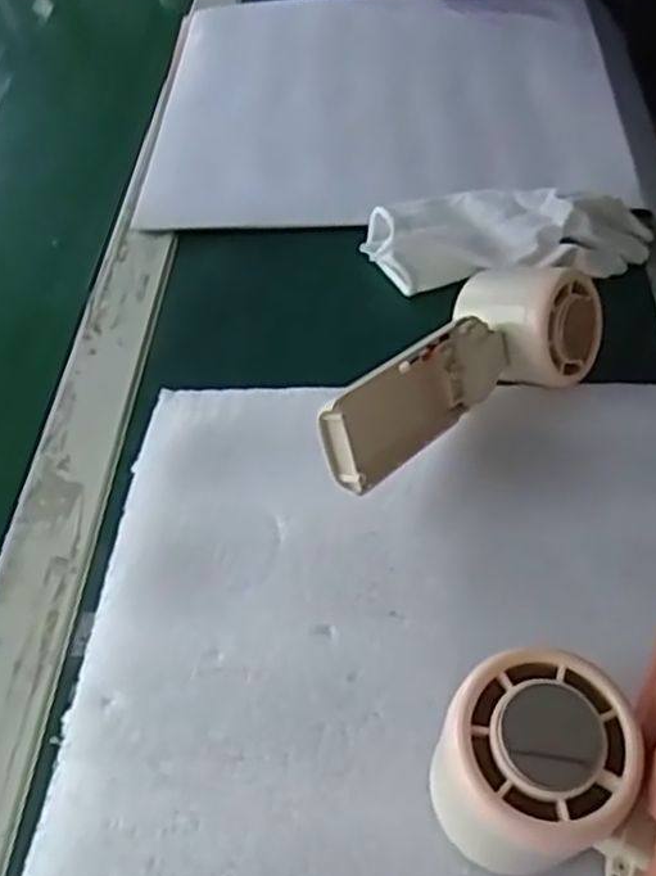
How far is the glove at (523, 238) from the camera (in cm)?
49.4
